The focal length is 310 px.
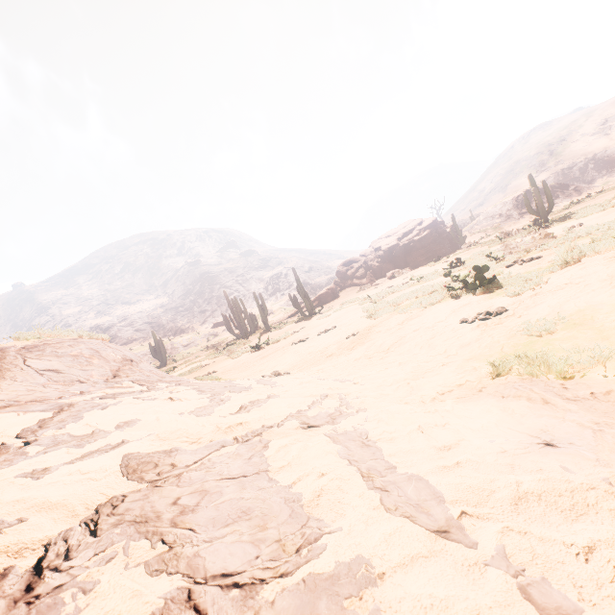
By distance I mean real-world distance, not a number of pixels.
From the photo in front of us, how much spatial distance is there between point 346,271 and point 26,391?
108ft

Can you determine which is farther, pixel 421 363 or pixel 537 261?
pixel 537 261

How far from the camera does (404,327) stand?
6.78 meters

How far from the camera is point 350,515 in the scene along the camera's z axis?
1088 mm

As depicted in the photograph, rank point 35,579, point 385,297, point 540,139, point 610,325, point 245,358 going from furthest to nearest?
point 540,139 > point 385,297 > point 245,358 > point 610,325 > point 35,579

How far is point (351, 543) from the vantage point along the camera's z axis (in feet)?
3.01

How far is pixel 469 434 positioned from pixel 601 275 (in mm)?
4865

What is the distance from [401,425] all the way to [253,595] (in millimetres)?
1338

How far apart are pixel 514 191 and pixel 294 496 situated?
7501 centimetres

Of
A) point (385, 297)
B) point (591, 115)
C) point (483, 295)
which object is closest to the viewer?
point (483, 295)

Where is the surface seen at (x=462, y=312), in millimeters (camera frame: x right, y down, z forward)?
(3018, 103, 5980)

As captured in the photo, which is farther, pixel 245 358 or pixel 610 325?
pixel 245 358

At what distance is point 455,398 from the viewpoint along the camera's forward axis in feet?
8.09

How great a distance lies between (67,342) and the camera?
4.48m

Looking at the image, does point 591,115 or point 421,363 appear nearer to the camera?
point 421,363

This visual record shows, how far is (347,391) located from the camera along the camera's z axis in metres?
2.95

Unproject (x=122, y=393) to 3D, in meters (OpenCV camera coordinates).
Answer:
(-1.83, 0.85, 3.05)

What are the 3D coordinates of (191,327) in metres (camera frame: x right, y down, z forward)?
(-22.73, 3.87, 60.38)

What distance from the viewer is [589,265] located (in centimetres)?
558

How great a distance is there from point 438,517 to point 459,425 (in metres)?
0.94

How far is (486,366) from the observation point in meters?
3.18

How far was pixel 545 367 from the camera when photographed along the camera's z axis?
8.27ft

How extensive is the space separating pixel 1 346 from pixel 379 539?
214 inches
